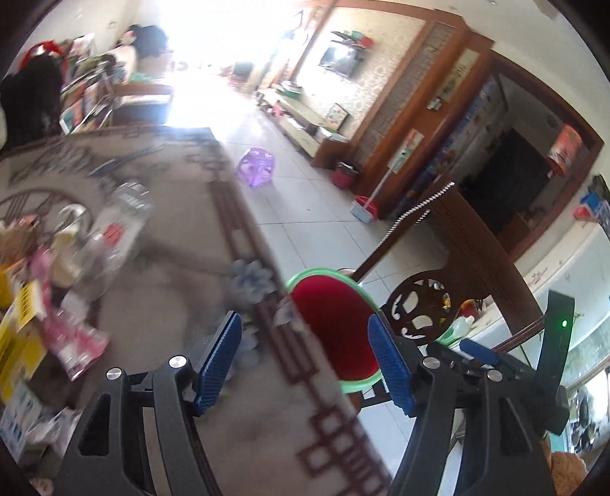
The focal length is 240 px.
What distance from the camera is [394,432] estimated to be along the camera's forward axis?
2.894ft

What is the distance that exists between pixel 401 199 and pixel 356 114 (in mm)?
1104

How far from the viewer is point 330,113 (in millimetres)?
2591

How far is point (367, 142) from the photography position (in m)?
2.226

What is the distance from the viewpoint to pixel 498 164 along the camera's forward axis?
8.283 feet

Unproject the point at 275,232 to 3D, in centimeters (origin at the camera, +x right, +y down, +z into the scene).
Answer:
(-19.0, -10.0, 151.0)

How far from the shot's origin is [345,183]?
232.3 centimetres

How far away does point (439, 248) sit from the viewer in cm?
256.9

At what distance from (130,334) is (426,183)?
2604mm

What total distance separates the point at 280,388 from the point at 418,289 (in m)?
0.409

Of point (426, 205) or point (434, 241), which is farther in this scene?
point (434, 241)

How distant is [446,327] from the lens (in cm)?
43.5

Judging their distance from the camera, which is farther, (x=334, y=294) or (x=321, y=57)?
(x=321, y=57)

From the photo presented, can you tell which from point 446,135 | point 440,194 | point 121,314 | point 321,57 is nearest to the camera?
point 121,314

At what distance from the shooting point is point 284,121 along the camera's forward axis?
108.76 inches

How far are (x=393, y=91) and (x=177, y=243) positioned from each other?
2.454 metres

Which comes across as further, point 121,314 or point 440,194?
point 440,194

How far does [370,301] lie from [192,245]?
1.226ft

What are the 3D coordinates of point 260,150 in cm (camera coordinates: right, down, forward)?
(-35.7, -78.4, 174.9)

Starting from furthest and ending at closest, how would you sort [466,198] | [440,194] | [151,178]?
[466,198] → [440,194] → [151,178]

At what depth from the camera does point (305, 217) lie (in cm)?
176.9

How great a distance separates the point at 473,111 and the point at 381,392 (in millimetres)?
2332

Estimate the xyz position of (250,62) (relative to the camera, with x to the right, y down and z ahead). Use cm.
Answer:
(-106.2, -362.8, 345.4)
